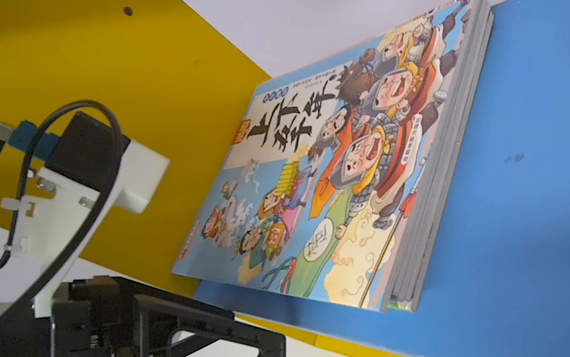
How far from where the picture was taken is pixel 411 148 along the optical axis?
21.2 cm

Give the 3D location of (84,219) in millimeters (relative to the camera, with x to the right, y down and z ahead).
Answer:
(-100, 23, 266)

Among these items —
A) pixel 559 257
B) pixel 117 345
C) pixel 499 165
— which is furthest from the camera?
pixel 117 345

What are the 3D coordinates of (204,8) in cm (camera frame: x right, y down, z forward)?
(-10.0, -21.8, 70.3)

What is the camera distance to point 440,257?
7.57 inches

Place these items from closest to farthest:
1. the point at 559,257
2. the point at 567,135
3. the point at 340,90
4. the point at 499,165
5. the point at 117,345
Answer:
1. the point at 559,257
2. the point at 567,135
3. the point at 499,165
4. the point at 117,345
5. the point at 340,90

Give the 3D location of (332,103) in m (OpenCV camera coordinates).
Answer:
(0.034, -0.046, 0.301)

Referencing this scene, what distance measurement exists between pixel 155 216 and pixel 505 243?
0.906ft

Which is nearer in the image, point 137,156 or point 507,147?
point 507,147

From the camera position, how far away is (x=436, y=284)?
187mm

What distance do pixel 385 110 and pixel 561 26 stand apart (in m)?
0.100

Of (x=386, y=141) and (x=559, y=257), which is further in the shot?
(x=386, y=141)

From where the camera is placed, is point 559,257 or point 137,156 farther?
point 137,156

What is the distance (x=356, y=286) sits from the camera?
19.6 centimetres

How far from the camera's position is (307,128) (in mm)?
312

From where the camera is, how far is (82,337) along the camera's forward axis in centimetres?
22.6

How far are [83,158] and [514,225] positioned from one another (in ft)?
0.721

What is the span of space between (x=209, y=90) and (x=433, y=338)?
28.9cm

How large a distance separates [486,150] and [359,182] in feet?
0.227

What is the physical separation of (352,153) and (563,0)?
5.31 inches

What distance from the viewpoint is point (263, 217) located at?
0.299 meters

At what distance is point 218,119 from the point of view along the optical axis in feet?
1.325

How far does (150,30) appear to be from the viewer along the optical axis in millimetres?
385
